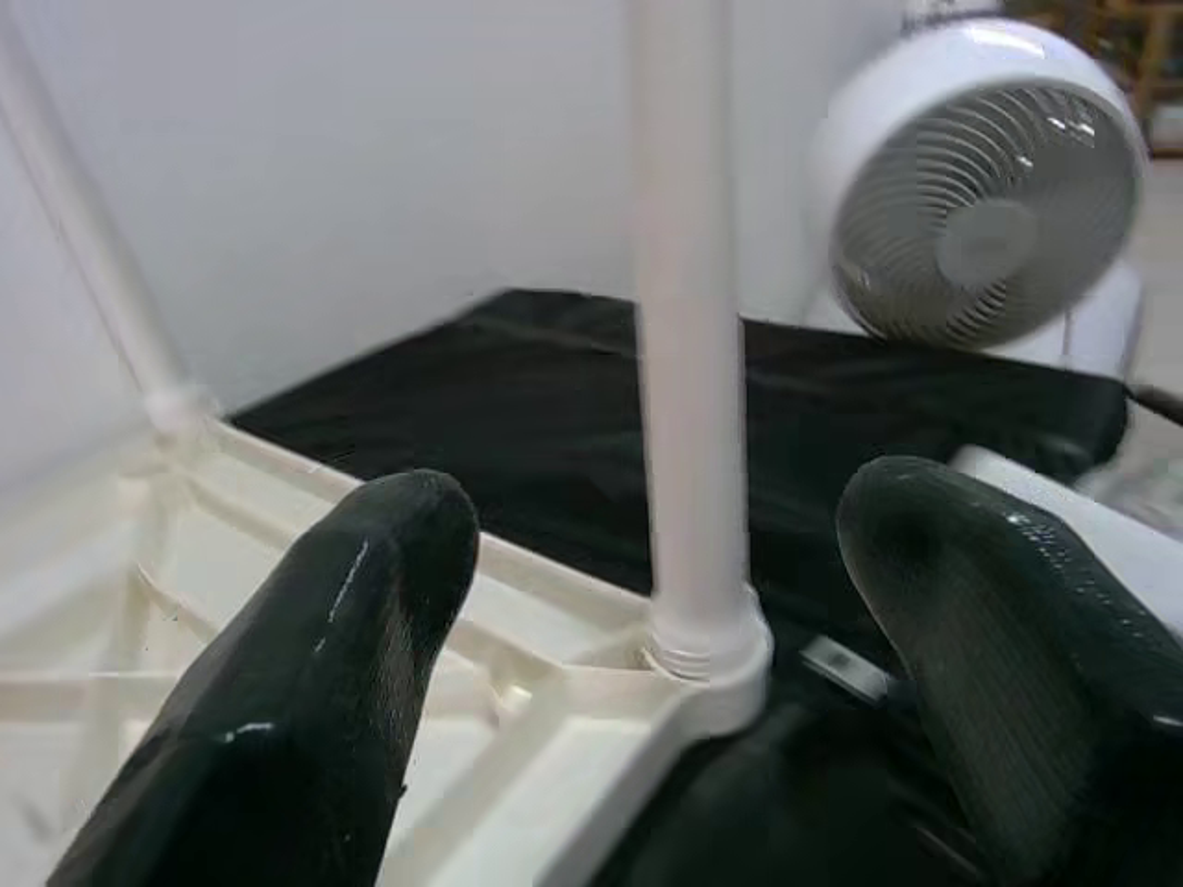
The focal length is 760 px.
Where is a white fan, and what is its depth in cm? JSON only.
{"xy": [978, 183], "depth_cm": 55.0}
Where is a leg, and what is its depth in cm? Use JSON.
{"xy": [686, 333], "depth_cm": 21.9}
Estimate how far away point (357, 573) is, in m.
0.069
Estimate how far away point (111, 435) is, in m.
0.457
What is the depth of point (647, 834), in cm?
26.6
